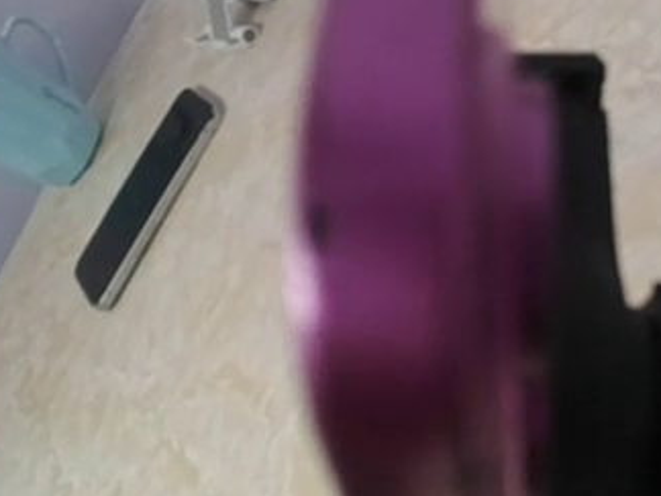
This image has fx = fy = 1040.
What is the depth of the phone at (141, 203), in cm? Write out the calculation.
True span ≈ 14.9 cm
Edge pixels: (87, 297), (206, 92)
Span in pixels = √((206 − 87)² + (297 − 92)²) = 237 px
Depth = focal length × true span ÷ span in pixels = 1040 × 14.9 ÷ 237 = 65.4 cm
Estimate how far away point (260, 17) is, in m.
0.659
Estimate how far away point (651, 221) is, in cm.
33.6
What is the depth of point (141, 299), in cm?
58.8
